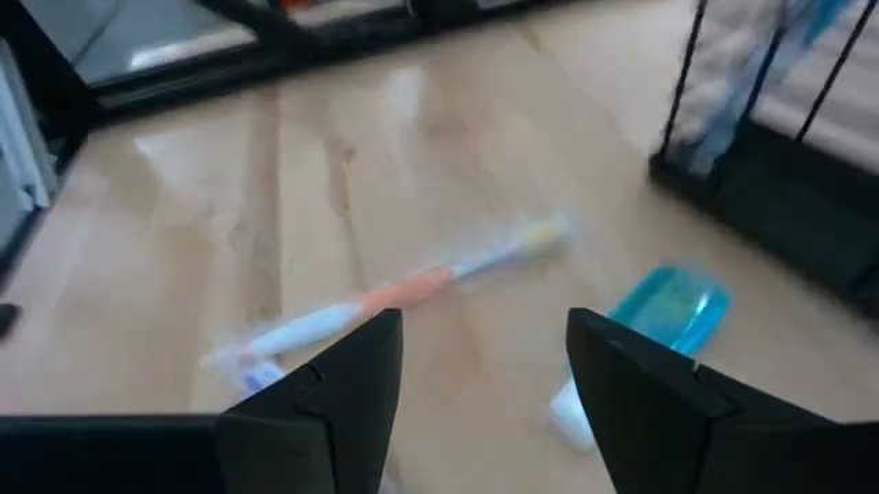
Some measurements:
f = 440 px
- right or left: where does the caddy located at (784,151) have to go to get to the toothbrush located at (397,297)?
= left
- Determine whether the tube located at (661,323) lies to the left or right of the gripper fingers in image coordinates.
= right
- For the caddy located at (784,151) to reach the toothbrush located at (397,297), which vertical direction in the image does it need to move?
= down
- Picture-wise, does getting the caddy located at (784,151) to the tube located at (661,323) require moving it down or up?
= down
